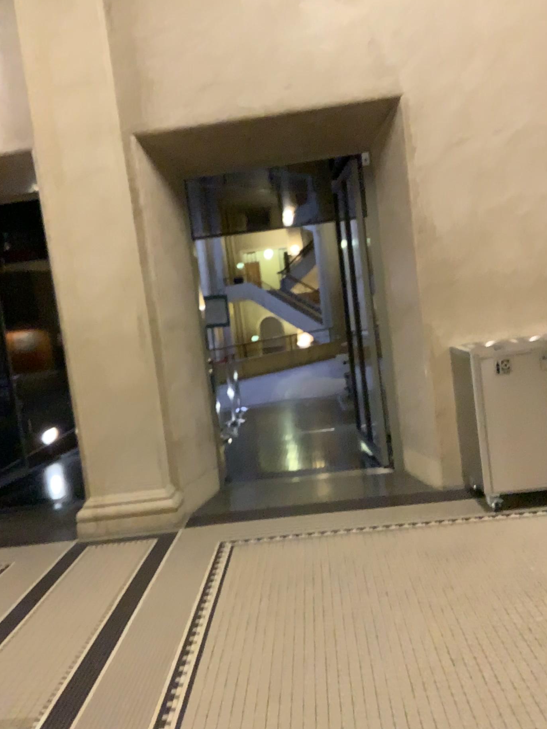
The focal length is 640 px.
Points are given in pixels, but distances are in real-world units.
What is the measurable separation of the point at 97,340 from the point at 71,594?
1693 mm

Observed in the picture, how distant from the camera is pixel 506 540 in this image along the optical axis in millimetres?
3547

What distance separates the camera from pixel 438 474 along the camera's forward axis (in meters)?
4.67

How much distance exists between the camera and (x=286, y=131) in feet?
14.8

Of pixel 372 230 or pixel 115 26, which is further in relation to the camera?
pixel 372 230

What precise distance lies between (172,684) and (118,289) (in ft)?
8.74

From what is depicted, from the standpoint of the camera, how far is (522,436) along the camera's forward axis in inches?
153

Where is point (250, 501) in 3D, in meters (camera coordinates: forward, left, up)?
(4.75, 0.17, -1.02)

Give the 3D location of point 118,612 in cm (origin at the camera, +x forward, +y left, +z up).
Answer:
(322, 78, -125)

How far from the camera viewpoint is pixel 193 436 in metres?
4.94

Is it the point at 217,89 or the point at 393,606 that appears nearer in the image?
the point at 393,606

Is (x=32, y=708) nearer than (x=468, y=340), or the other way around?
(x=32, y=708)

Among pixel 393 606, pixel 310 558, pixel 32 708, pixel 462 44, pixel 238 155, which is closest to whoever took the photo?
pixel 32 708

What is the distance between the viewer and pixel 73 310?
14.4 feet

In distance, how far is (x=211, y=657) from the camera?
8.87 feet

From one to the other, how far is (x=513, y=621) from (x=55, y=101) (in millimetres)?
4081

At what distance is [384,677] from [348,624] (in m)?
0.43

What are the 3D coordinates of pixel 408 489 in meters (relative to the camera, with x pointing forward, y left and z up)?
(4.67, -0.98, -0.91)

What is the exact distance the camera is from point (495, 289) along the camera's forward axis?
4417 mm

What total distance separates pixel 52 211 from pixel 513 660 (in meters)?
3.82

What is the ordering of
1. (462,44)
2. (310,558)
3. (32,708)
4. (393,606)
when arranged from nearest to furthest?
1. (32,708)
2. (393,606)
3. (310,558)
4. (462,44)

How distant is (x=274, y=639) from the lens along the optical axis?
2780 mm

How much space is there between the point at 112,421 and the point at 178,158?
1.98 m
